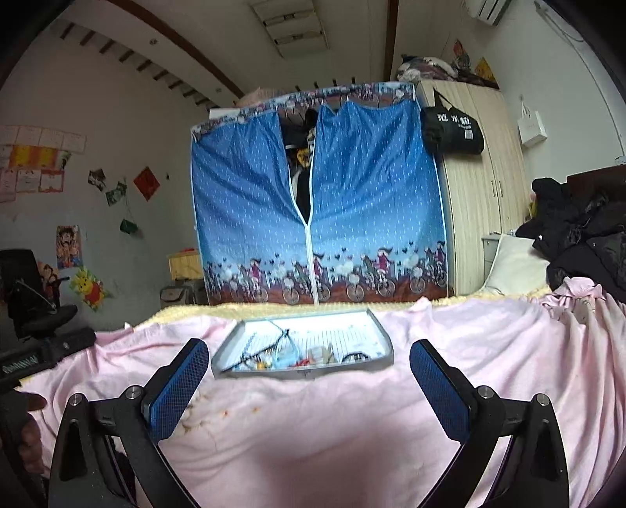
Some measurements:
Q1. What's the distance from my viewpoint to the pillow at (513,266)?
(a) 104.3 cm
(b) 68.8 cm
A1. b

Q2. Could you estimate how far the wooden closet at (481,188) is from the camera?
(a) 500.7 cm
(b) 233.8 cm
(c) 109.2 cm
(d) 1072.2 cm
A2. c

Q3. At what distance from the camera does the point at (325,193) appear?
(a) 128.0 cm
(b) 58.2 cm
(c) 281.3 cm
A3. a

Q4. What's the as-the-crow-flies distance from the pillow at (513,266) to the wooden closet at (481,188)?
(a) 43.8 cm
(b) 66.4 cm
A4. b

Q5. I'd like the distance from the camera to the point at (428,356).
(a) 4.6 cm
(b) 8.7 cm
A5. b

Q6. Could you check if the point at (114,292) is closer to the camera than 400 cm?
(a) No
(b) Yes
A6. b

